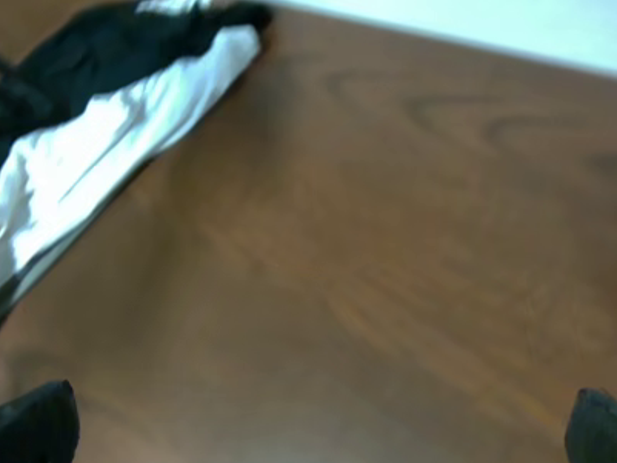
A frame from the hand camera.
Prompt: Which is closer: point <568, 60>, point <573, 283>?
Response: point <573, 283>

Prompt: What's the camera depth reading for point <16, 149>? Report lengths in millimeters.
Response: 651

Prompt: Give the depth of point <551, 3> relative to the camera. Report lengths in millimeters.
Response: 469

Prompt: What's the difference between how far point <305, 240> is and how far point <68, 437> is from the camera? Report lengths in millimeters.
Response: 408

Prompt: I want to know how far point <103, 56> is from the camera. Report lengths in millimeters.
Response: 684

Prompt: What's the spatial distance between point <568, 60> and point <68, 437>? Report lengths in millimeters.
Response: 559

